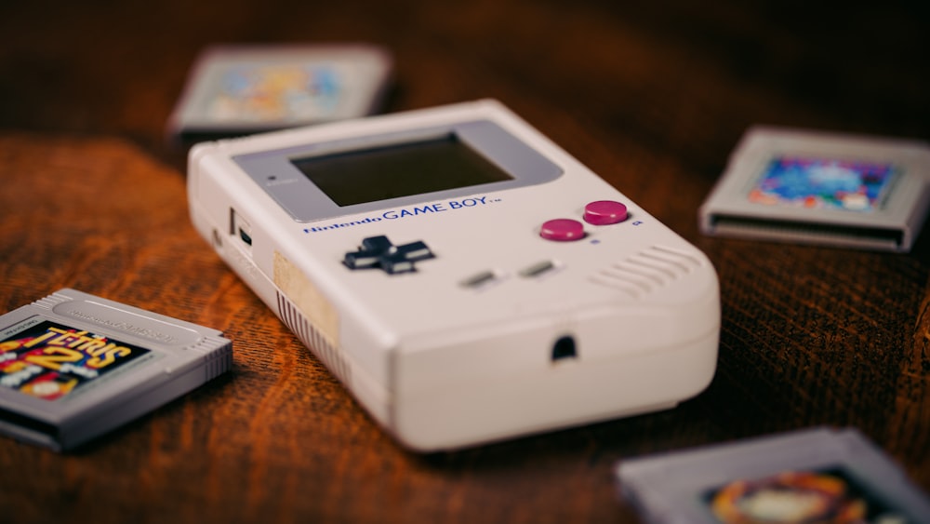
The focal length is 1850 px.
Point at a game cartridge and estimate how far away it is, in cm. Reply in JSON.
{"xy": [277, 88], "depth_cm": 58.8}
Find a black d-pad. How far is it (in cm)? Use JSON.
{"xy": [387, 255], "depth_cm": 41.2}
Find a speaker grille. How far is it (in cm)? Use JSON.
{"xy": [647, 271], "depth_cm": 41.0}
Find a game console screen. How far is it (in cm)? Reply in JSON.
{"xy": [399, 170], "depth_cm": 47.4}
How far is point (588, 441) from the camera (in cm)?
40.2
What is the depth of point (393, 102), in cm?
60.7
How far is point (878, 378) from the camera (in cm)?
42.8
